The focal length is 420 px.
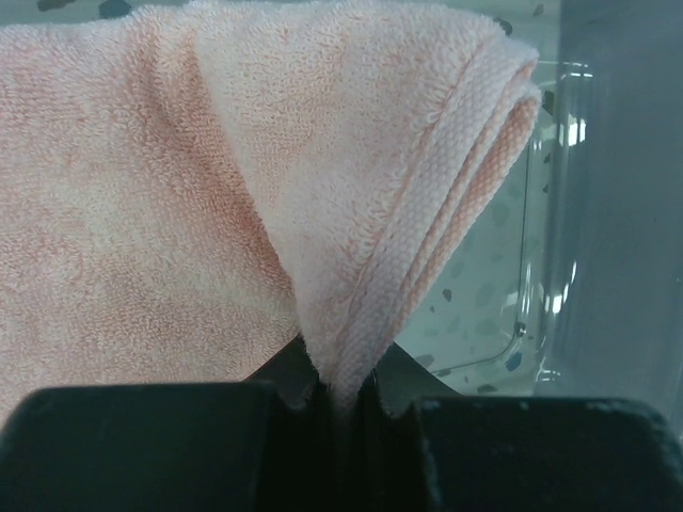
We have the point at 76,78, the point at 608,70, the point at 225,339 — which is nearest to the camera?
the point at 76,78

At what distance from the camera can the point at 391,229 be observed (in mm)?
84

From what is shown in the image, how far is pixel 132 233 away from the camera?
0.143m

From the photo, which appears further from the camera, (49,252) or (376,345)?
(49,252)

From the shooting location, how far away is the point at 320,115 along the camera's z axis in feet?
0.347

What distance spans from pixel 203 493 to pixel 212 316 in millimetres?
131

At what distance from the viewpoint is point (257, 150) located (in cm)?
12.0

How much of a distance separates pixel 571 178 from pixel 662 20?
9.7 cm

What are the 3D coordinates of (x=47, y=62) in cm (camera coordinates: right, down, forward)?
(-9.2, -6.1, 12.6)

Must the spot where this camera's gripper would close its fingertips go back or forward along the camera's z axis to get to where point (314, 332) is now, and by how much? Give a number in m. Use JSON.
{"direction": "back", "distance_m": 0.058}

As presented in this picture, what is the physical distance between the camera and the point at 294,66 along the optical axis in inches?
4.31

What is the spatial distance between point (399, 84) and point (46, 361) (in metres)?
0.150

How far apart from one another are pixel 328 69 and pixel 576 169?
240 mm

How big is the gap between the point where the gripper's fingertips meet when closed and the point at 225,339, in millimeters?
47

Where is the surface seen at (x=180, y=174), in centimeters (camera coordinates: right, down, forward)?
(-5.7, -3.0, 14.2)

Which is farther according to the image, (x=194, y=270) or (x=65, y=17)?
(x=65, y=17)

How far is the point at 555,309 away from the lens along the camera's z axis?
31.5cm

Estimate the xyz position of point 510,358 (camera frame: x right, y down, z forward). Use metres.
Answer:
(0.123, 0.074, 0.319)

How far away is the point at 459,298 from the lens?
291mm

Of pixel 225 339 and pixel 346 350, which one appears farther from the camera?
pixel 225 339

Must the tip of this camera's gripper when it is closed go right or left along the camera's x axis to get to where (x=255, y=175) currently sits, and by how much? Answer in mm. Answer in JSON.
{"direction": "left", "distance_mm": 26}

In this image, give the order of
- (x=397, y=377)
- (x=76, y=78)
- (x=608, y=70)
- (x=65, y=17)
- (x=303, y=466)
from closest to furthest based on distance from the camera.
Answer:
(x=303, y=466), (x=397, y=377), (x=76, y=78), (x=65, y=17), (x=608, y=70)

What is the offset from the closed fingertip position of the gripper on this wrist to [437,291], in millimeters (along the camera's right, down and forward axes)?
(60, 2, 134)

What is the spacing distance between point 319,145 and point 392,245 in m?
0.038

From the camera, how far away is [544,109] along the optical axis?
0.896 ft

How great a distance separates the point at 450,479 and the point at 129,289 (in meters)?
0.144

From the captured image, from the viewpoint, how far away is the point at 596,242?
0.281m
